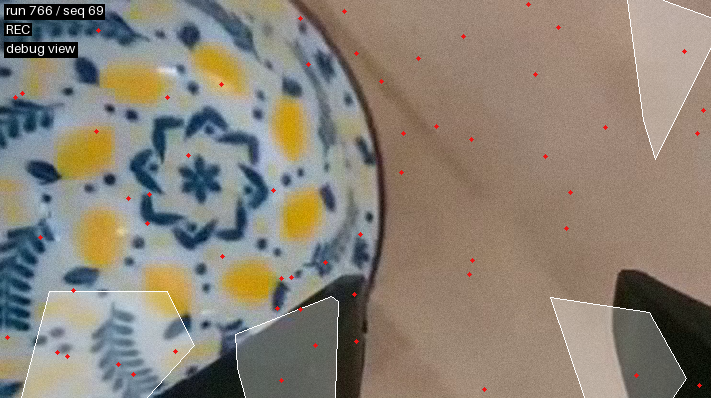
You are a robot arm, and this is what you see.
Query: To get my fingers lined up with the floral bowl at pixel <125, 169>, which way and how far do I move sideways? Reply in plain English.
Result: Measured left/right from the fingertips, the floral bowl at pixel <125, 169> sits 10.0 cm left.
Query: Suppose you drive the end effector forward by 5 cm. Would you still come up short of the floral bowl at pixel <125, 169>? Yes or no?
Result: Yes
